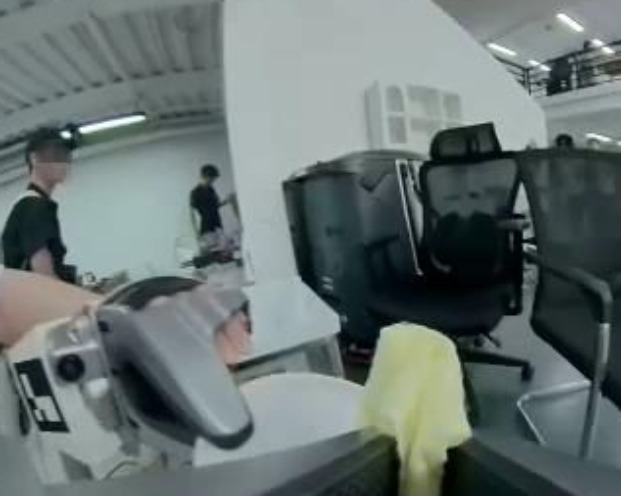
- the cloth at (x=414, y=404)-to-point at (x=531, y=100) depth gap (cm): 310
- the point at (x=559, y=69) to the point at (x=531, y=100) dist (cm): 233
- the point at (x=559, y=69) depth from viewpoint (cm): 400
- camera proximity the point at (x=486, y=149) vs the point at (x=349, y=289): point at (x=486, y=149)
- the point at (x=428, y=61) depth value (cm): 267
- distance camera to the point at (x=424, y=232) (cm): 136
